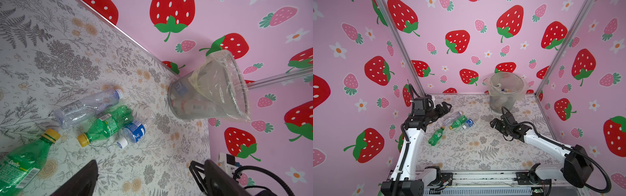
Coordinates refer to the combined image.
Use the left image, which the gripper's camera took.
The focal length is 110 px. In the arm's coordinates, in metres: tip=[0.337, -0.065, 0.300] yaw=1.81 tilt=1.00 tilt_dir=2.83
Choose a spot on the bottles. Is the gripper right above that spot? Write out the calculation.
Bottles: at (108, 125)
Spot straight below the gripper: (85, 151)
Gap right in the picture ≈ 0.036 m
Gap up in the picture ≈ 0.062 m
Picture right, in the arm's axes = (cos(yaw), sin(yaw)) = (cos(1.81), sin(1.81)) = (-0.237, 0.972)
Picture up, in the arm's axes = (-sin(yaw), cos(yaw)) = (-0.972, -0.237)
Move = gap right × picture right + gap up × picture up = 0.036 × (-0.237, 0.972) + 0.062 × (-0.972, -0.237) = (-0.069, 0.020) m
Goal = tip + move = (0.337, -0.065) + (-0.069, 0.020) = (0.268, -0.045) m
Length of the move = √((-0.069)² + 0.020²) = 0.072 m
Lined up (within 0.02 m)? 0.072 ≥ 0.02, so no
